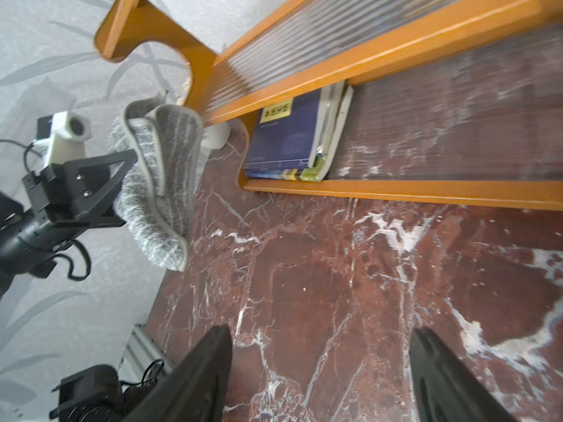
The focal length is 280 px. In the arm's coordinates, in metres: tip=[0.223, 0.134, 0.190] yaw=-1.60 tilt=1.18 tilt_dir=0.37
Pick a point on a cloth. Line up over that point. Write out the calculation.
Cloth: at (159, 170)
Spot straight below the gripper: (488, 354)
Error right in the image ≈ -0.247 m
Error up in the image ≈ 0.170 m
Image right, in the arm's axes = (cos(yaw), sin(yaw)) = (cos(-1.60), sin(-1.60)) = (-0.029, -1.000)
Image up, in the arm's axes = (-sin(yaw), cos(yaw)) = (1.000, -0.029)
Move = error right × image right + error up × image up = -0.247 × (-0.029, -1.000) + 0.170 × (1.000, -0.029) = (0.177, 0.242) m
Goal = tip + move = (0.223, 0.134) + (0.177, 0.242) = (0.400, 0.376) m
Distance to move = √(0.177² + 0.242²) = 0.300 m
Already lined up (within 0.02 m)? 0.300 ≥ 0.02, so no
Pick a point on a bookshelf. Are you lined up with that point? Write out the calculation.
Bookshelf: at (401, 191)
Spot straight below the gripper: (488, 354)
Error right in the image ≈ -0.035 m
Error up in the image ≈ 0.135 m
Image right, in the arm's axes = (cos(yaw), sin(yaw)) = (cos(-1.60), sin(-1.60)) = (-0.029, -1.000)
Image up, in the arm's axes = (-sin(yaw), cos(yaw)) = (1.000, -0.029)
Move = error right × image right + error up × image up = -0.035 × (-0.029, -1.000) + 0.135 × (1.000, -0.029) = (0.136, 0.031) m
Goal = tip + move = (0.223, 0.134) + (0.136, 0.031) = (0.359, 0.165) m
Distance to move = √(0.136² + 0.031²) = 0.139 m
Lined up (within 0.02 m)? 0.139 ≥ 0.02, so no
